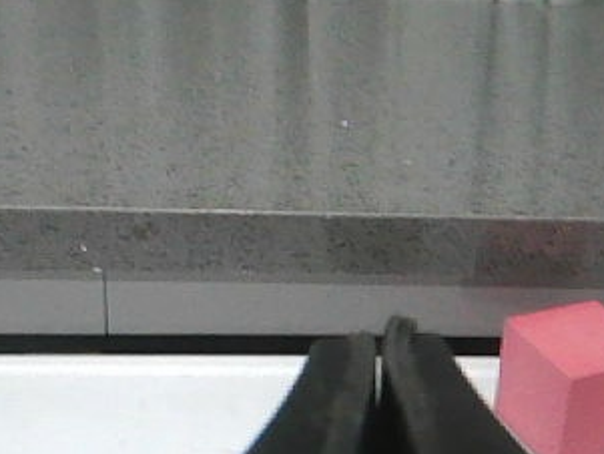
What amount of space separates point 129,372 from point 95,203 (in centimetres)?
9.7

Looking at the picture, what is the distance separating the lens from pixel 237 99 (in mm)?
719

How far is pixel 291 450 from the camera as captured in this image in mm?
86

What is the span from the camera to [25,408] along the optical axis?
53.8 cm

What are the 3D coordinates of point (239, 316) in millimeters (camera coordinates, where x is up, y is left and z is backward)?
(-52, 36, -586)

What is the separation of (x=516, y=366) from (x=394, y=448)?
42.9 centimetres

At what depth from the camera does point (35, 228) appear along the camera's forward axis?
54.6 cm

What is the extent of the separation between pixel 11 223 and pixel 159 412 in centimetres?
12.8

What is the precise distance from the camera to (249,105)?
0.711 metres

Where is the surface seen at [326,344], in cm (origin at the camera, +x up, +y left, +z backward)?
(-1.3, -0.3, -11.1)

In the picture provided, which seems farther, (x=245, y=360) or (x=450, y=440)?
(x=245, y=360)

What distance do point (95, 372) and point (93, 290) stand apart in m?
0.046

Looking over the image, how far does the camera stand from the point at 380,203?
557 millimetres

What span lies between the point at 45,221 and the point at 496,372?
0.267m

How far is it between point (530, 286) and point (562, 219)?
0.154 ft

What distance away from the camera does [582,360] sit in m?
0.486

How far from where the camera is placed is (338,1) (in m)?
1.049

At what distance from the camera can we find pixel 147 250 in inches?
21.83

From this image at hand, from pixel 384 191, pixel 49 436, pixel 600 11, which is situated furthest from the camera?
pixel 600 11

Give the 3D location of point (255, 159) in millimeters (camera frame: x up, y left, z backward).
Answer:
(42, 28, -614)

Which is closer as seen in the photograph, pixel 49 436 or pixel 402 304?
pixel 49 436

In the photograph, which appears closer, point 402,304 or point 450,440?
point 450,440

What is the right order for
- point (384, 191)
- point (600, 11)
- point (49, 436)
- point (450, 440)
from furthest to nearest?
1. point (600, 11)
2. point (384, 191)
3. point (49, 436)
4. point (450, 440)
